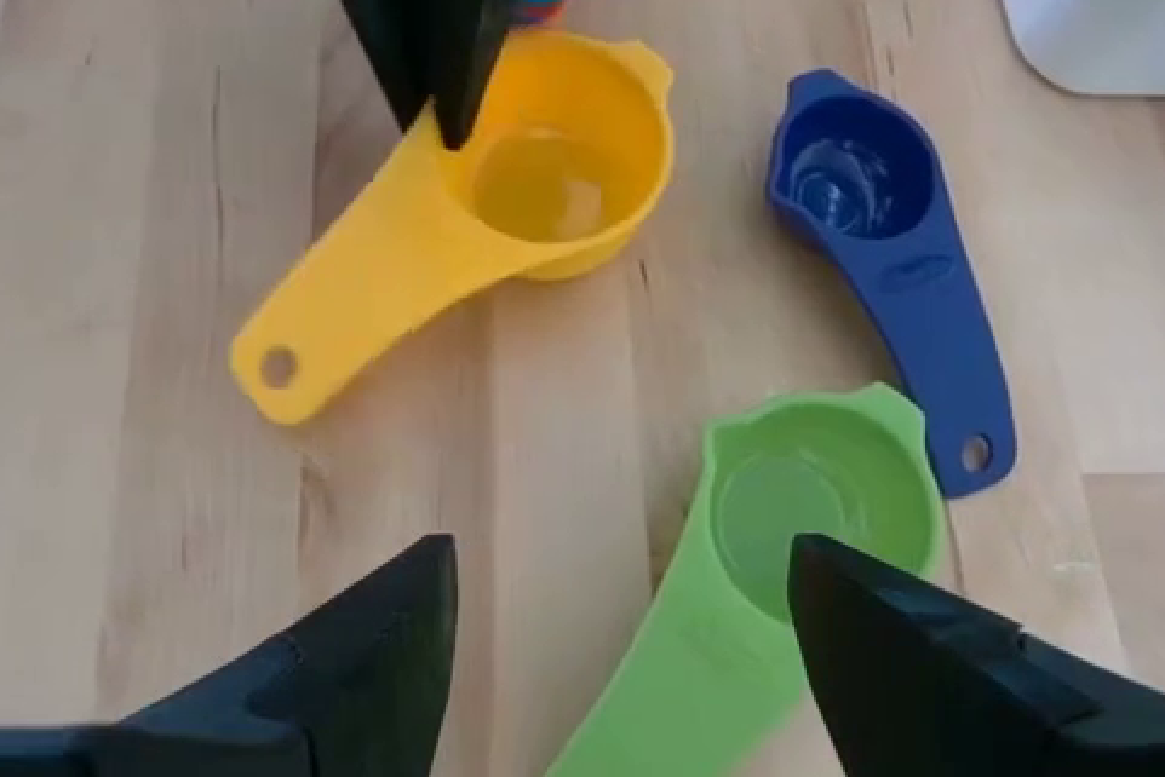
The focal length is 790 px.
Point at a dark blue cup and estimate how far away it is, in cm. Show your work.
Pixel: (853, 182)
Edges: (795, 78), (1016, 451)
Span in pixels = √((1016 - 795)² + (451 - 78)²) = 434 px
Actual span ≈ 13.2 cm
Depth = focal length × actual span / span in pixels = 790 × 13.2 / 434 = 24.0 cm
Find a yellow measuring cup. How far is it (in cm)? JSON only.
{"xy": [526, 204], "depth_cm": 23.5}
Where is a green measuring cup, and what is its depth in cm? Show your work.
Pixel: (817, 461)
Edges: (545, 772), (913, 404)
Span in pixels = √((913 - 545)² + (772 - 404)²) = 520 px
Actual span ≈ 13.0 cm
Depth = focal length × actual span / span in pixels = 790 × 13.0 / 520 = 19.8 cm
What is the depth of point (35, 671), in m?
0.186
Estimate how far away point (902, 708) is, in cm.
7.8
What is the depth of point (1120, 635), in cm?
23.2
